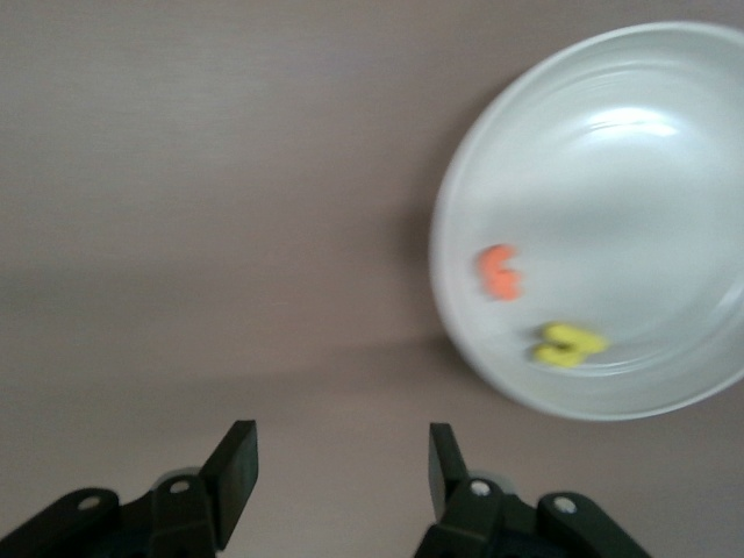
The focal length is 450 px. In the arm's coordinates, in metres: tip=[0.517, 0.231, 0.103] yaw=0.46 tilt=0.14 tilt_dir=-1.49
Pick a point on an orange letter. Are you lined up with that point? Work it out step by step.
Orange letter: at (500, 271)
Going straight down, the gripper lands at: (364, 337)
Error right in the image ~ 0.075 m
Error up in the image ~ 0.042 m
Image right, in the arm's axes = (cos(yaw), sin(yaw)) = (cos(0.46), sin(0.46)) = (0.896, 0.444)
Image up, in the arm's axes = (-sin(yaw), cos(yaw)) = (-0.444, 0.896)
Move = error right * image right + error up * image up = 0.075 * (0.896, 0.444) + 0.042 * (-0.444, 0.896) = (0.049, 0.071) m
Target = tip + move = (0.517, 0.231) + (0.049, 0.071) = (0.566, 0.302) m
Length of the move = sqrt(0.049**2 + 0.071**2) = 0.086 m
Lined up (within 0.02 m)? 0.086 >= 0.02, so no
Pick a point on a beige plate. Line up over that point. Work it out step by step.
Beige plate: at (628, 187)
Going straight down, the gripper lands at: (364, 337)
Error right in the image ~ 0.141 m
Error up in the image ~ 0.087 m
Image right, in the arm's axes = (cos(yaw), sin(yaw)) = (cos(0.46), sin(0.46)) = (0.896, 0.444)
Image up, in the arm's axes = (-sin(yaw), cos(yaw)) = (-0.444, 0.896)
Move = error right * image right + error up * image up = 0.141 * (0.896, 0.444) + 0.087 * (-0.444, 0.896) = (0.088, 0.141) m
Target = tip + move = (0.517, 0.231) + (0.088, 0.141) = (0.605, 0.372) m
Length of the move = sqrt(0.088**2 + 0.141**2) = 0.166 m
Lined up already (within 0.02 m)? 0.166 >= 0.02, so no
